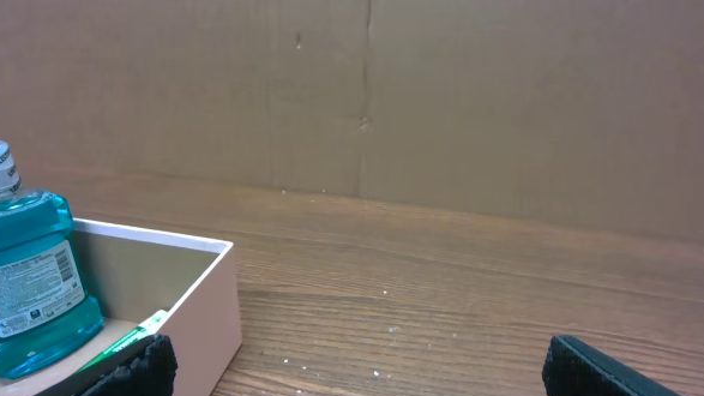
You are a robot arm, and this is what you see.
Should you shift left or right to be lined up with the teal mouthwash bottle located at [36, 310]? left
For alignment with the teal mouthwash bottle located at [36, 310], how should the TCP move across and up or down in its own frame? left by 23.5 cm / down by 11.1 cm
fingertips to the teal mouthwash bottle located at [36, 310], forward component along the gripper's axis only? 15.6 cm
